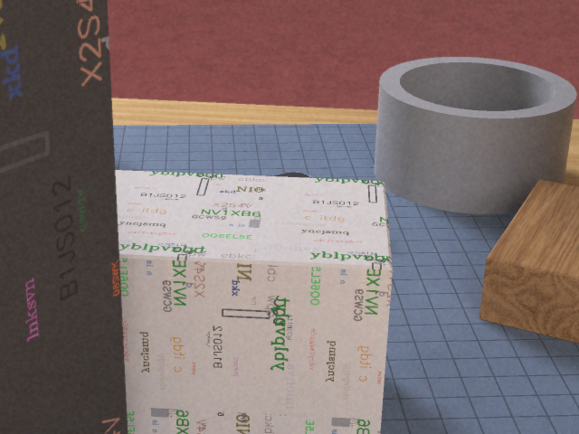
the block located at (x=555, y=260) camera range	40.5 cm
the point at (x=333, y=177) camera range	54.3 cm
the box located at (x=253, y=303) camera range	30.7 cm
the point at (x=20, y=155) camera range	22.2 cm
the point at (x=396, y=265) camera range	45.8 cm
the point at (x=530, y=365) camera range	39.0 cm
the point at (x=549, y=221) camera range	43.6 cm
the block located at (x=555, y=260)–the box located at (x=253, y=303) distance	14.8 cm
